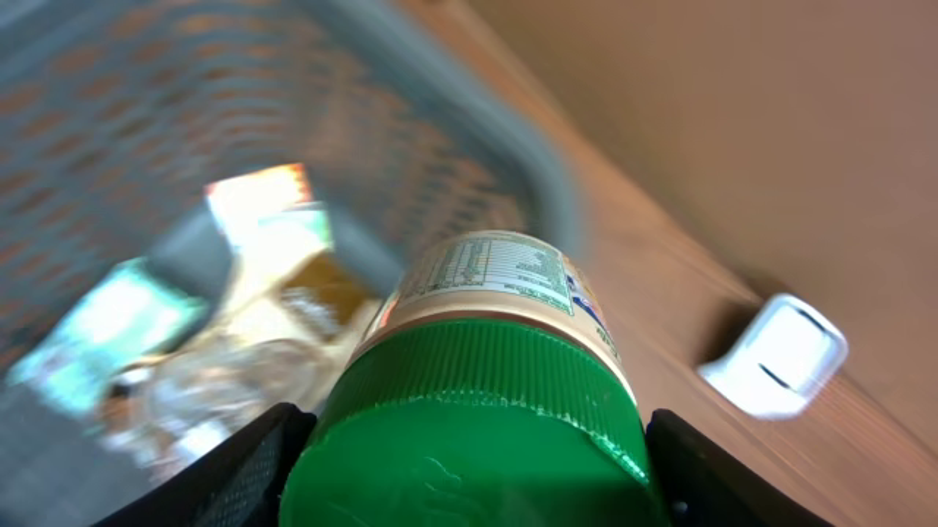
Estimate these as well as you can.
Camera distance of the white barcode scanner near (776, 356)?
54.1cm
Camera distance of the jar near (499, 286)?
10.1cm
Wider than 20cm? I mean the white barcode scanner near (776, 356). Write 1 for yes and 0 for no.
0
